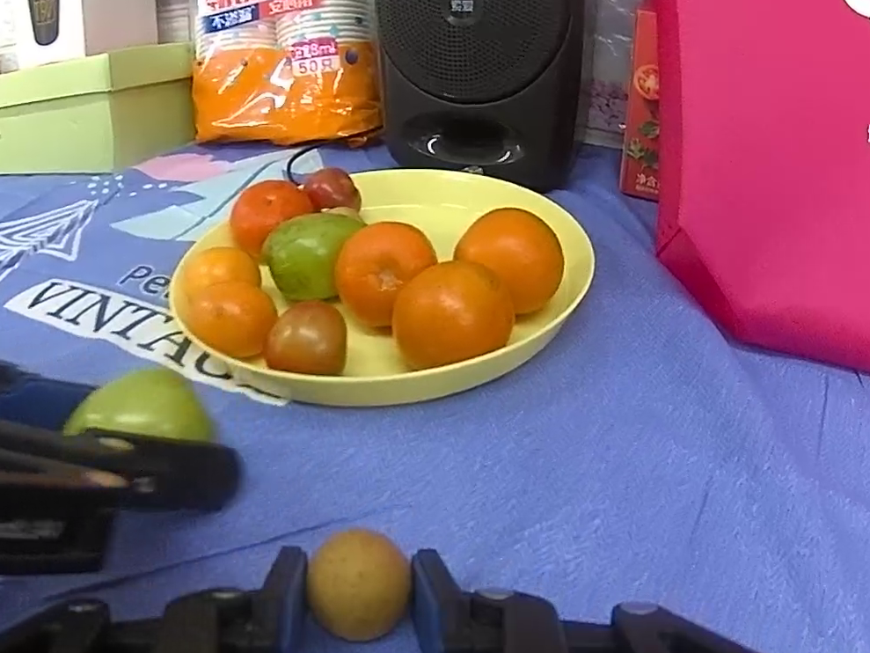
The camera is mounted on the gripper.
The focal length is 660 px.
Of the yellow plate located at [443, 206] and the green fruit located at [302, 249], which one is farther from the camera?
yellow plate

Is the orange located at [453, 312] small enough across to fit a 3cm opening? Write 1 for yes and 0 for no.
0

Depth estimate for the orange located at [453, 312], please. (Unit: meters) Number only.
0.217

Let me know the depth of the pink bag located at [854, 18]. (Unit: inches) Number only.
7.4

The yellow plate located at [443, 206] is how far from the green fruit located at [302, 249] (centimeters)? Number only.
11.0

